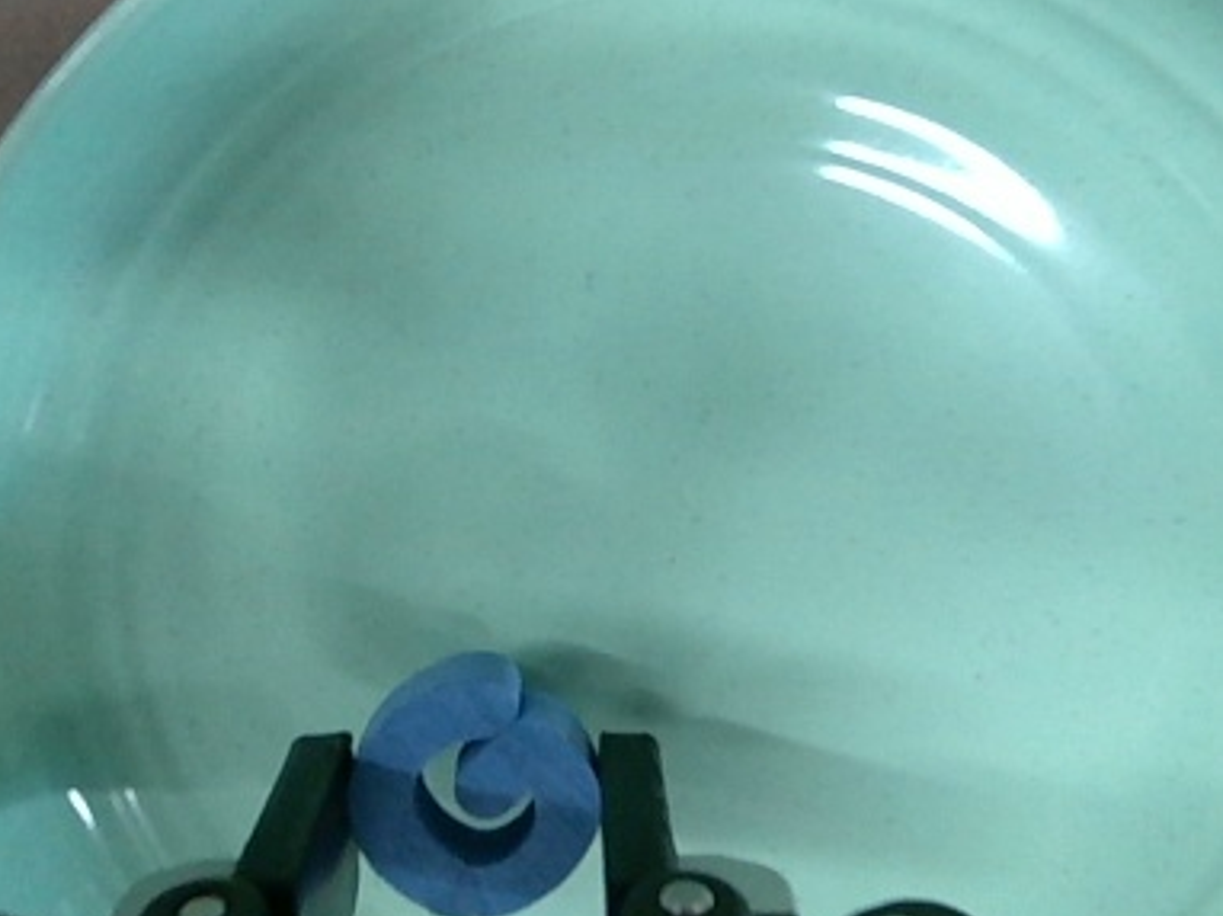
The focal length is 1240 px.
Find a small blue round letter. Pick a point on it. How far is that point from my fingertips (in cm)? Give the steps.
Where the fingertips would meet: pixel (473, 802), depth ≈ 16.4 cm
Small blue round letter: pixel (475, 789), depth ≈ 14.9 cm
Ahead = object depth - fingertip depth = 14.9 - 16.4 = -1.5 cm
Right of the fingertips ≈ 0.1 cm
Down from the fingertips ≈ -0.7 cm
Total distance = sqrt(ahead^2 + right^2 + down^2) = sqrt((-1.5)^2 + 0.1^2 + (-0.7)^2) = 1.7 cm
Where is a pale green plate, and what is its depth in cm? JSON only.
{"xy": [737, 443], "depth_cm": 15.5}
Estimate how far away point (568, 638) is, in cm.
16.2
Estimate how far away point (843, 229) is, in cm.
14.8
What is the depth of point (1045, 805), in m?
0.161
